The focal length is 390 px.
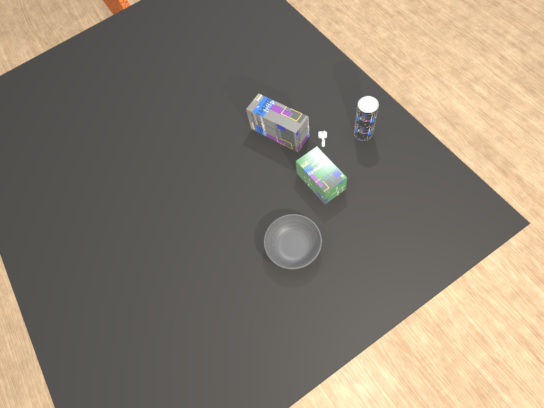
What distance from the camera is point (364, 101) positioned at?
1.00 m

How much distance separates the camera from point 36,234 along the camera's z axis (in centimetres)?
110.0

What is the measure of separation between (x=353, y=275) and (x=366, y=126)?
393 millimetres

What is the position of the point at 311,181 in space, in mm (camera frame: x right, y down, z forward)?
(101, -59, 1017)

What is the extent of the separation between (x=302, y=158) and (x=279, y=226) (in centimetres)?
18.7

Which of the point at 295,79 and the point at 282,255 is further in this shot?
the point at 295,79

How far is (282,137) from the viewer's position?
3.591 ft

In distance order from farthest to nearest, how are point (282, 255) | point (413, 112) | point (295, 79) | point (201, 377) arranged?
point (413, 112)
point (295, 79)
point (282, 255)
point (201, 377)

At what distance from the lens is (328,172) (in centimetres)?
100.0

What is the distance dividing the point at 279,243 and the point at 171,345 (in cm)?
35.7

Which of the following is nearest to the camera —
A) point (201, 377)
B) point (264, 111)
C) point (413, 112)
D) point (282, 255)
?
point (201, 377)

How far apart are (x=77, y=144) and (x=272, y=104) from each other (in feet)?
2.05

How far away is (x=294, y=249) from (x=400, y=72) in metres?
1.57

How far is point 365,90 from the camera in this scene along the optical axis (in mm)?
1178

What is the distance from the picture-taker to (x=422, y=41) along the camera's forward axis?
2222mm

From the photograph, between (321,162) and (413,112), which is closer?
(321,162)

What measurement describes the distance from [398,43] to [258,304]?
1.89 meters

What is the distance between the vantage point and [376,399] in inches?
59.58

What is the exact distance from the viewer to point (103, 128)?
1.23m

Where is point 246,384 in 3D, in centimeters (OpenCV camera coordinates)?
(-5.7, 40.4, 88.0)

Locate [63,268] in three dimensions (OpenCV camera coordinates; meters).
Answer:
(-0.555, 0.173, 1.047)

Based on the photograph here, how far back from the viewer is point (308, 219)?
0.99 metres
